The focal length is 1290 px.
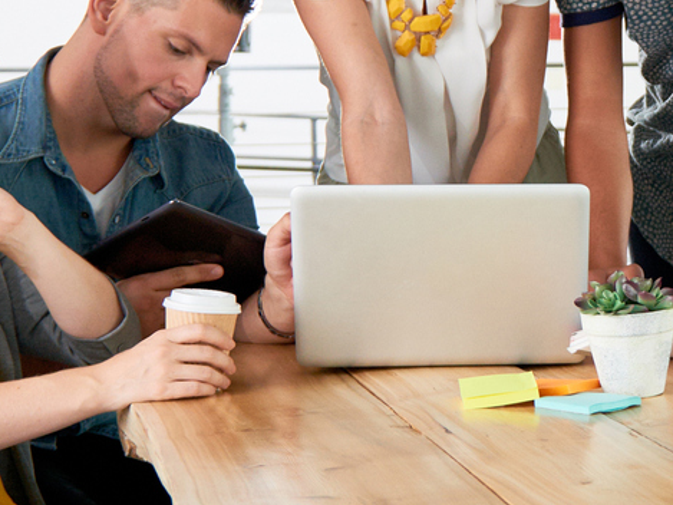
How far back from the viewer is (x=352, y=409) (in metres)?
1.23

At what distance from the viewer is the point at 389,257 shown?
136 centimetres

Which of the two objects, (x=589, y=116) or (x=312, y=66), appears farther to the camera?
(x=312, y=66)

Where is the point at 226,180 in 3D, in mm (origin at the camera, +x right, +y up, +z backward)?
(-181, 119, -2154)

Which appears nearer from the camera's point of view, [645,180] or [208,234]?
[208,234]

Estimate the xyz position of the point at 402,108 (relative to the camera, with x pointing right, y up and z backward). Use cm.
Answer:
(10, 22, -194)

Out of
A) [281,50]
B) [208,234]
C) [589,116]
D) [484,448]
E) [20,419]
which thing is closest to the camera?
[484,448]

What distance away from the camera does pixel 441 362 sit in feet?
4.67

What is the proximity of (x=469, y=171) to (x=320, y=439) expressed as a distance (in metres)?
0.97

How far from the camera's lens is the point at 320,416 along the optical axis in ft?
3.94

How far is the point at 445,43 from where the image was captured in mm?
1921

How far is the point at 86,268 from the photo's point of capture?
1.54 metres

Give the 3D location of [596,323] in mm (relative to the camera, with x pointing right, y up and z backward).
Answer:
(252, -69, -1238)

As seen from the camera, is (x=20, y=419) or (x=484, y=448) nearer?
(x=484, y=448)

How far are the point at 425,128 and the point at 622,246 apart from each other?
40cm

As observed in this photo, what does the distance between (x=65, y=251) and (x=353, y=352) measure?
1.19ft

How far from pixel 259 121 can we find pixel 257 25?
1.17 ft

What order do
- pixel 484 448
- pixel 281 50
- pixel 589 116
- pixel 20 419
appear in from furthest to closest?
1. pixel 281 50
2. pixel 589 116
3. pixel 20 419
4. pixel 484 448

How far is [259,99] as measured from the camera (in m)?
4.92

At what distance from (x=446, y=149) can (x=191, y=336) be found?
79cm

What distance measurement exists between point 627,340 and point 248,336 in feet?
1.91

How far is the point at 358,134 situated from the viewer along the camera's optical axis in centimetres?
180

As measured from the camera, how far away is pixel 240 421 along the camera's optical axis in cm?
119
